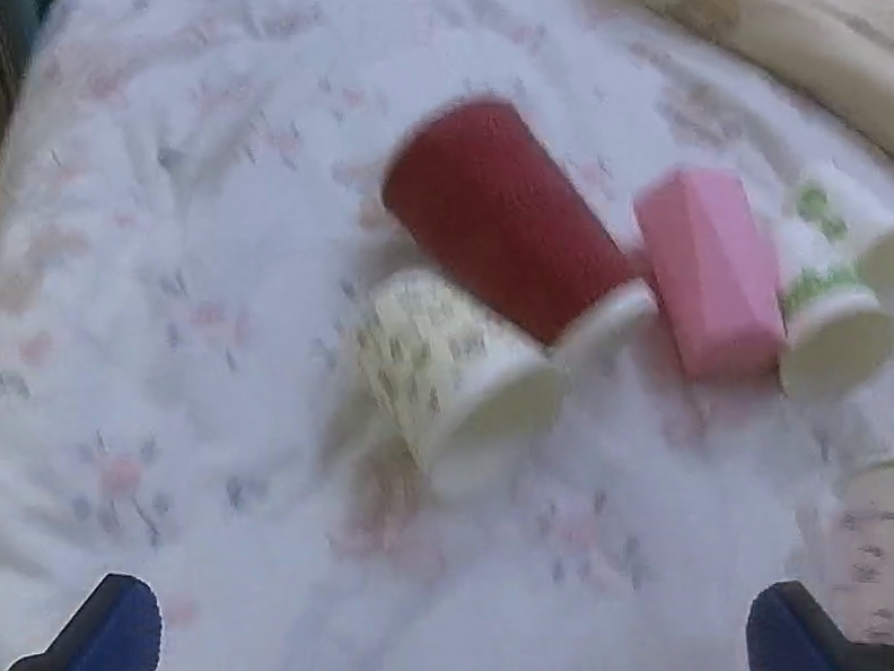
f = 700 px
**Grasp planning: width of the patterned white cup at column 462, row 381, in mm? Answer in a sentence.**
Edge to edge, the patterned white cup at column 462, row 381 spans 60 millimetres.

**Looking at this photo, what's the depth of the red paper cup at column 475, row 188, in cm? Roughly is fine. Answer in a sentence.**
Relative to the camera, the red paper cup at column 475, row 188 sits at a depth of 31 centimetres.

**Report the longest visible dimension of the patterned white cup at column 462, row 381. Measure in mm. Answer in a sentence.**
The overall length of the patterned white cup at column 462, row 381 works out to 94 millimetres.

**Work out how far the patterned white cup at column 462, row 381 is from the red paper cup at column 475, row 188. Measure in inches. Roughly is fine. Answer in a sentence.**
A string stretched from the patterned white cup at column 462, row 381 to the red paper cup at column 475, row 188 would measure 4 inches.

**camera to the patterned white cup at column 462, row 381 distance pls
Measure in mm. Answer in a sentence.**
The distance between the lens and the patterned white cup at column 462, row 381 is 245 millimetres.

